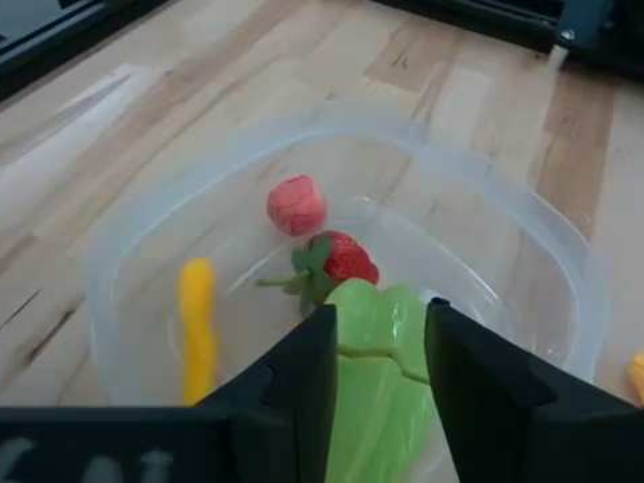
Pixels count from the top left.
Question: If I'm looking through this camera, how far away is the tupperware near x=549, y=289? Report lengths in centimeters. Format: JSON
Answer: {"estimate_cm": 21.7}

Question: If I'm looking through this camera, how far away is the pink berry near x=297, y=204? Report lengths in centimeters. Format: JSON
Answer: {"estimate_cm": 20.9}

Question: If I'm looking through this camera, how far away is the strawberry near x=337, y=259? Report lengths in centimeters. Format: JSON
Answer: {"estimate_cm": 17.6}

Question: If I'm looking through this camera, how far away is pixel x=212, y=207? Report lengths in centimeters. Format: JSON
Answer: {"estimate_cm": 23.9}

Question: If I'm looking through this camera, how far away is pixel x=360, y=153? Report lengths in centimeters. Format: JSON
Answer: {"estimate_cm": 27.0}

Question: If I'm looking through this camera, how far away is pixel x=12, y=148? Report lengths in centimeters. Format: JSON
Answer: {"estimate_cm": 26.0}

